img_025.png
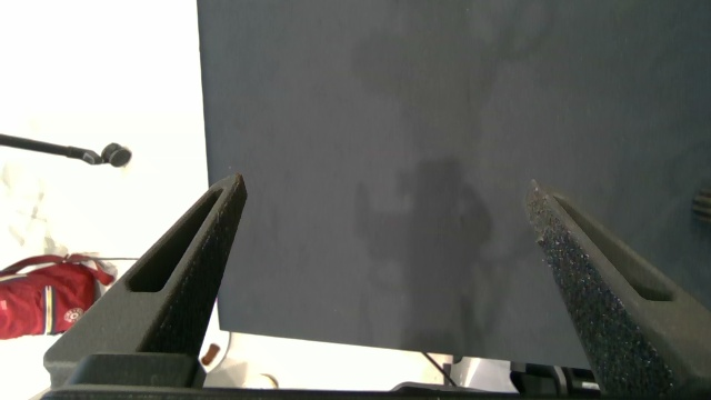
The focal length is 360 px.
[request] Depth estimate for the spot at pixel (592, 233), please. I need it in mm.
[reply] 98 millimeters
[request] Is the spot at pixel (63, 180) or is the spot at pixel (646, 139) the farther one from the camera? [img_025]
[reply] the spot at pixel (63, 180)
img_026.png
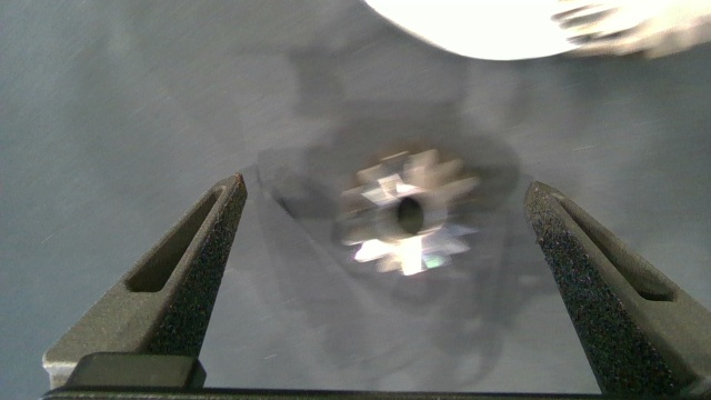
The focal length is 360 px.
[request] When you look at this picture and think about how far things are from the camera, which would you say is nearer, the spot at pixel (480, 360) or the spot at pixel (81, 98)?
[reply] the spot at pixel (81, 98)
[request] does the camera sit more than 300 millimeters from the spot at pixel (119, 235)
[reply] no
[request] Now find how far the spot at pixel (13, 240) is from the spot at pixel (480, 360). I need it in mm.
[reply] 214 millimeters
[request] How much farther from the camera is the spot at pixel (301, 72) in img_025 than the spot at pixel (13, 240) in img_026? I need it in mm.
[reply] 223 millimeters
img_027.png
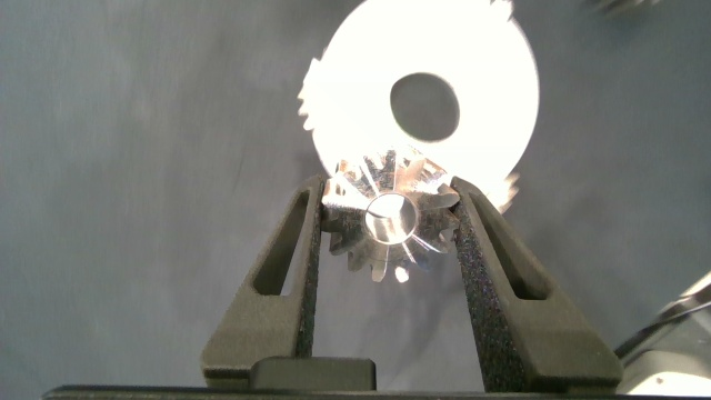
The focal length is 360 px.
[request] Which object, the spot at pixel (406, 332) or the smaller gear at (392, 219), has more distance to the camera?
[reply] the spot at pixel (406, 332)
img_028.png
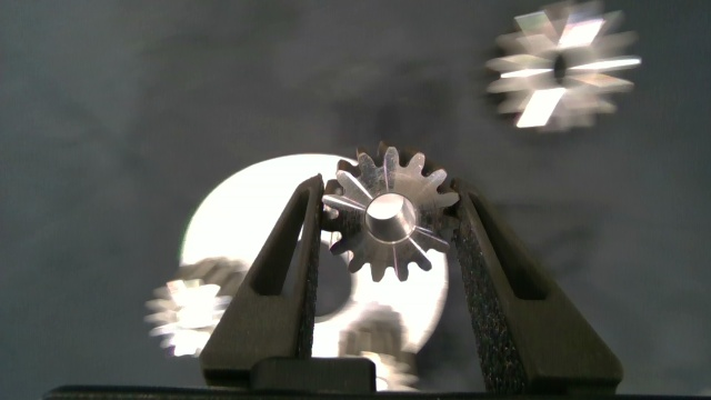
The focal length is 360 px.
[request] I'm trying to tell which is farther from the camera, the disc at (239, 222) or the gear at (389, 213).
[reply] the disc
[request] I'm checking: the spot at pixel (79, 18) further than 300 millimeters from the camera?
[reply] no
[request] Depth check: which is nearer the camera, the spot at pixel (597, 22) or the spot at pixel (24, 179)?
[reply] the spot at pixel (597, 22)
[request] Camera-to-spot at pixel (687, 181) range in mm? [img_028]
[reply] 192 millimeters
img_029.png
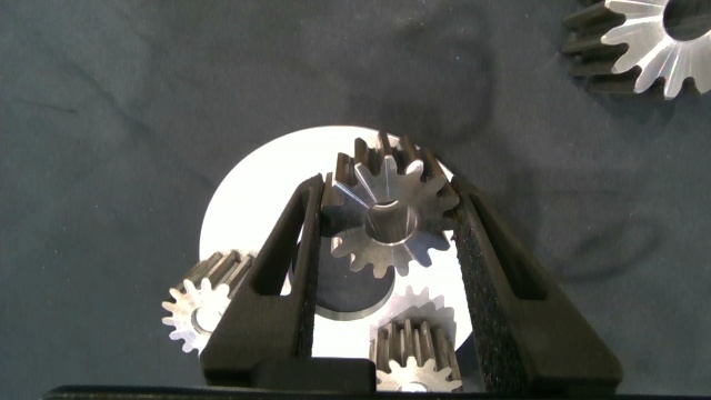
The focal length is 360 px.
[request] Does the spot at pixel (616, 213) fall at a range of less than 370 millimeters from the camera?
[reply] yes
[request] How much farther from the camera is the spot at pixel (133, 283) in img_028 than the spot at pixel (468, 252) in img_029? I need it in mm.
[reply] 111 millimeters
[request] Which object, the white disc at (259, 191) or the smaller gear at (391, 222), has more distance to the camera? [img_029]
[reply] the white disc
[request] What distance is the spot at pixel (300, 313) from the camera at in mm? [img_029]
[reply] 73 millimeters
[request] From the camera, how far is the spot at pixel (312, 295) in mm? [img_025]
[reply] 402 millimeters
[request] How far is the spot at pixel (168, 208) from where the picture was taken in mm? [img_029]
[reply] 179 millimeters
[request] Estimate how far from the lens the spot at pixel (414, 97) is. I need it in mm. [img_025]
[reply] 353 millimeters
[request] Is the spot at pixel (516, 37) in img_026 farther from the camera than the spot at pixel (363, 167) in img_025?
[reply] no
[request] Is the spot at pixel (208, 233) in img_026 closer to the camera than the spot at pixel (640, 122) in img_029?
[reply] yes
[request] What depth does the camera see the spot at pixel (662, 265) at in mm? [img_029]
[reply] 170 millimeters
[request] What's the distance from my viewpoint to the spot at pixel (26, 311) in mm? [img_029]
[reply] 208 millimeters
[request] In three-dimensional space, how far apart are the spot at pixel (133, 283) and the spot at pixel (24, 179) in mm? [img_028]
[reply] 82 millimeters
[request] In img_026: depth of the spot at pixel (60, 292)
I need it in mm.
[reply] 160 millimeters
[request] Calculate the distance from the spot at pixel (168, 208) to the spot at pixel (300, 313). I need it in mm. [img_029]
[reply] 135 millimeters
